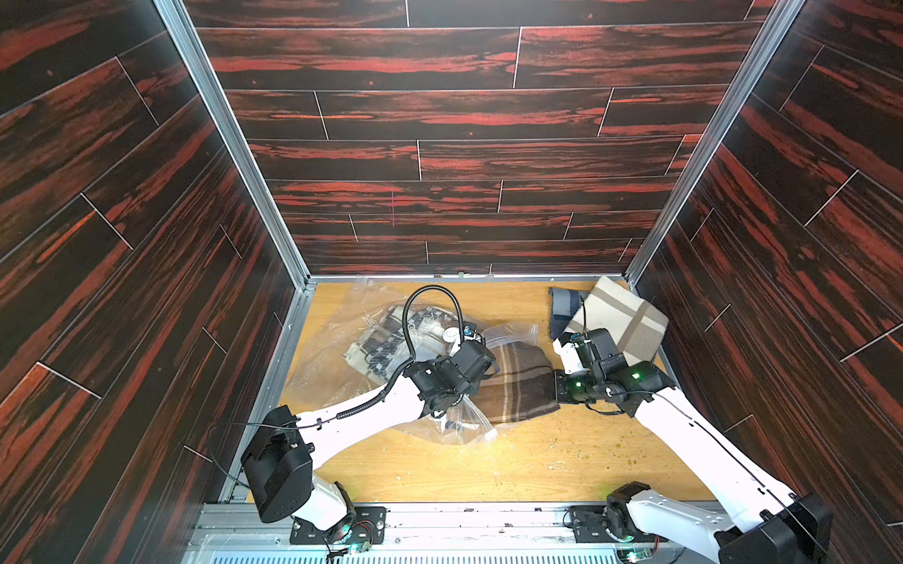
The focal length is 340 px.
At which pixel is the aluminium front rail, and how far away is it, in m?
(423, 533), 0.750 m
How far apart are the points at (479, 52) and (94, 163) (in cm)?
71.2
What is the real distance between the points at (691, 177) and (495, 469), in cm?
92.7
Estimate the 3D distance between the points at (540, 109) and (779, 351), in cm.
72.7
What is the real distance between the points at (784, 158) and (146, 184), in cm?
121.6
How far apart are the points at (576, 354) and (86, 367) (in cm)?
80.1
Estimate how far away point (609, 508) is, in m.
0.668
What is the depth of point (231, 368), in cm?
88.5
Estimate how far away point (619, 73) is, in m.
0.754
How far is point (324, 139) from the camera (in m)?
0.864
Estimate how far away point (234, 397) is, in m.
0.891
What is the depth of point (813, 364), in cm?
63.3
